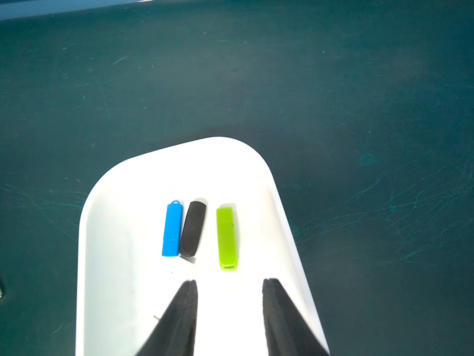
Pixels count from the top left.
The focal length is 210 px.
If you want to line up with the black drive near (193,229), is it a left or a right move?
Left.

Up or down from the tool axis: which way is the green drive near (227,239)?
Down.

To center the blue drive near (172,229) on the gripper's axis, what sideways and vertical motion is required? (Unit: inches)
2.3 inches to the left; 2.4 inches down.

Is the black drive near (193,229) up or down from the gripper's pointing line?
Down.

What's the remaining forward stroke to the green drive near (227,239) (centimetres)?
10.8 centimetres.

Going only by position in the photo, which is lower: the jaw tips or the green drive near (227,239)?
The jaw tips.

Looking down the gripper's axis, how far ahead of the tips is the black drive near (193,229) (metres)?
0.119 metres.

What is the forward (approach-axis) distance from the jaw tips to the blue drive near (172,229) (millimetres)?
119 millimetres.

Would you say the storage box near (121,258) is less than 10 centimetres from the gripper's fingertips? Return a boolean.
False

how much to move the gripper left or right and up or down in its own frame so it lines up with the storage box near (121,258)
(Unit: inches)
4.1 inches to the left; 2.8 inches down.

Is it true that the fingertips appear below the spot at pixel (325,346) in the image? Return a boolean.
False.

